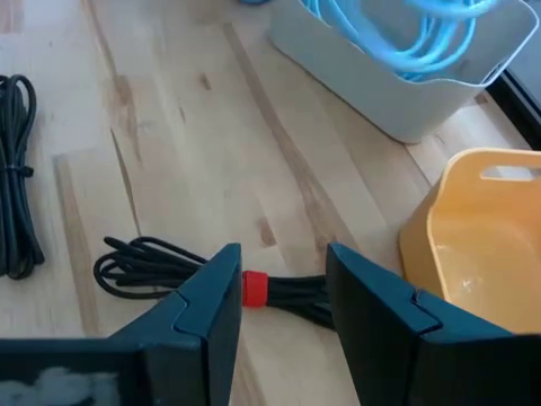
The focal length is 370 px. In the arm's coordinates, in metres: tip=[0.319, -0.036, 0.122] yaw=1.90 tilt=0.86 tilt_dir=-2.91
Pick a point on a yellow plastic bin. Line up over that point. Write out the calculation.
Yellow plastic bin: pixel (511, 240)
Going straight down, the gripper lands at: (249, 332)
Gap right in the picture ≈ 0.207 m
Gap up in the picture ≈ 0.073 m
Picture right, in the arm's axes = (cos(yaw), sin(yaw)) = (cos(1.90), sin(1.90)) = (-0.323, 0.946)
Picture up, in the arm's axes = (-sin(yaw), cos(yaw)) = (-0.946, -0.323)
Move = gap right × picture right + gap up × picture up = 0.207 × (-0.323, 0.946) + 0.073 × (-0.946, -0.323) = (-0.136, 0.172) m
Target = tip + move = (0.319, -0.036) + (-0.136, 0.172) = (0.183, 0.136) m
Distance to move = √((-0.136)² + 0.172²) = 0.219 m
Lined up already (within 0.02 m)? 0.219 ≥ 0.02, so no
